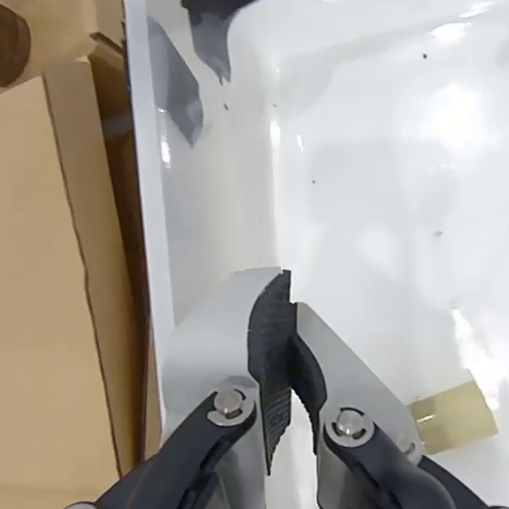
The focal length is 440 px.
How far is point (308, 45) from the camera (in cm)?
22.4
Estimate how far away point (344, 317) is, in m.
0.22
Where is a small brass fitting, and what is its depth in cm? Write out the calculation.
Pixel: (455, 416)
Edges: (443, 391), (464, 444)
Span in the image = √((464 − 443)² + (444 − 391)²) = 57 px
Actual span ≈ 2.6 cm
Depth = focal length × actual span ÷ span in the image = 440 × 2.6 ÷ 57 = 20.1 cm
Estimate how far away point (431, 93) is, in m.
0.21
